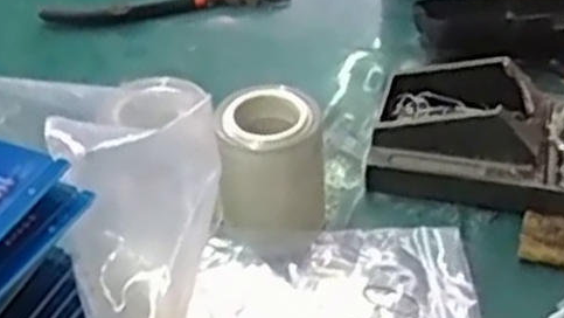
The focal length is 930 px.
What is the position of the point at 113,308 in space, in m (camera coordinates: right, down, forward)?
(-0.054, 0.048, 0.304)

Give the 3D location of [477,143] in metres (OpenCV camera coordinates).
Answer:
(0.094, -0.008, 0.445)

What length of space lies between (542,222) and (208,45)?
0.769 feet

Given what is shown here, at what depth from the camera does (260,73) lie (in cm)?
54.8

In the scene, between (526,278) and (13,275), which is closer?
(13,275)

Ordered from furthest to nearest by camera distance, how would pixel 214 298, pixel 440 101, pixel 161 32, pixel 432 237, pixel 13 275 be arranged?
1. pixel 161 32
2. pixel 440 101
3. pixel 432 237
4. pixel 214 298
5. pixel 13 275

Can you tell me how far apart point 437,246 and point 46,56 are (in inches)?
10.53

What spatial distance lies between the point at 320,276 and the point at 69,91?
13.4 centimetres

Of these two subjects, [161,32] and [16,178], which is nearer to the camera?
[16,178]

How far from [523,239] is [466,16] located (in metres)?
0.157

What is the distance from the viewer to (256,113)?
431 mm

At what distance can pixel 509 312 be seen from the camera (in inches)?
15.77

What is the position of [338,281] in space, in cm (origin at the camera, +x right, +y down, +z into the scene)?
(2.4, 5.2, 39.8)

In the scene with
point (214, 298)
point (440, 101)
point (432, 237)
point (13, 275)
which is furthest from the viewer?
point (440, 101)

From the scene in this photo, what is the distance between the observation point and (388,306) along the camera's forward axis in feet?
1.248

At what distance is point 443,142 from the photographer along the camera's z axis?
0.450 metres

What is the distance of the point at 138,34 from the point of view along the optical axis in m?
0.575

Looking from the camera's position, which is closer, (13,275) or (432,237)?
(13,275)

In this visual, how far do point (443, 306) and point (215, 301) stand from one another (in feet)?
0.307

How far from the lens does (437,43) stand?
1.732 ft

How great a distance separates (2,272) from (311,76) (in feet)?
1.007

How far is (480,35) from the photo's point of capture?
0.519m

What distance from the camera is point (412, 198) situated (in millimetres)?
457
